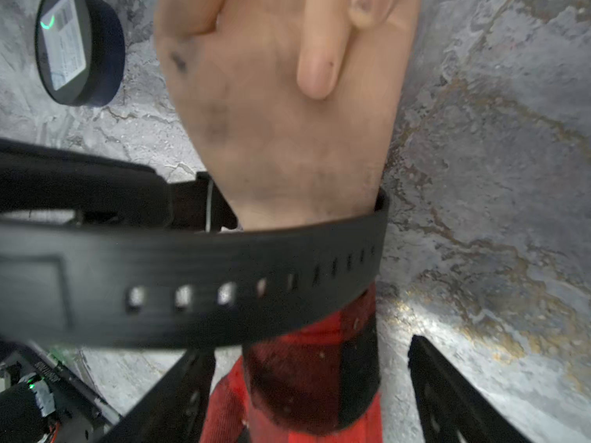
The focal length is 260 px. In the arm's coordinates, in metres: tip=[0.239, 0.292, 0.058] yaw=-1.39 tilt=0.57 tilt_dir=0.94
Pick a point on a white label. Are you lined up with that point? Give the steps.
White label: at (63, 39)
Spot straight below the gripper: (354, 298)
Offset right in the image ≈ -0.215 m
Offset up in the image ≈ 0.157 m
Image right, in the arm's axes = (cos(yaw), sin(yaw)) = (cos(-1.39), sin(-1.39)) = (0.180, -0.984)
Image up, in the arm's axes = (-sin(yaw), cos(yaw)) = (0.984, 0.180)
Move = offset right · image right + offset up · image up = -0.215 · (0.180, -0.984) + 0.157 · (0.984, 0.180) = (0.116, 0.240) m
Goal = tip + move = (0.239, 0.292) + (0.116, 0.240) = (0.355, 0.532) m
Length of the move = √(0.116² + 0.240²) = 0.267 m
Lined up (within 0.02 m)? 0.267 ≥ 0.02, so no
